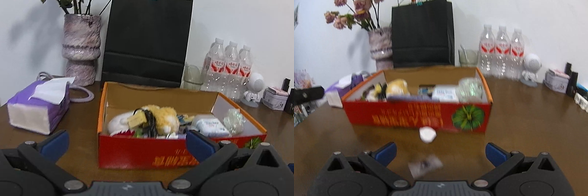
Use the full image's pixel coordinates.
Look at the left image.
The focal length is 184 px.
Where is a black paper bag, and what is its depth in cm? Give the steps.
Location: (146, 39)
Endpoints: (106, 36), (187, 48)
Size in pixels = sqrt((187 - 106)^2 + (48 - 36)^2) = 82 px
Physical size: about 25.1 cm
Distance from the camera = focal length * physical size / size in pixels = 184 * 25.1 / 82 = 56.3 cm
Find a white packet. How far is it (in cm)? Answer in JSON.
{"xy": [212, 126], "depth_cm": 35.3}
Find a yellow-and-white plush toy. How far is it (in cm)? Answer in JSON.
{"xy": [161, 115], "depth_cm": 32.9}
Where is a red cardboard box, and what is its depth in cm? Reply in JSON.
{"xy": [144, 157], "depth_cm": 26.7}
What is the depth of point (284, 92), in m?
0.589
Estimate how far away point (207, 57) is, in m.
0.637
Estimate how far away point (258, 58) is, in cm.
62.5
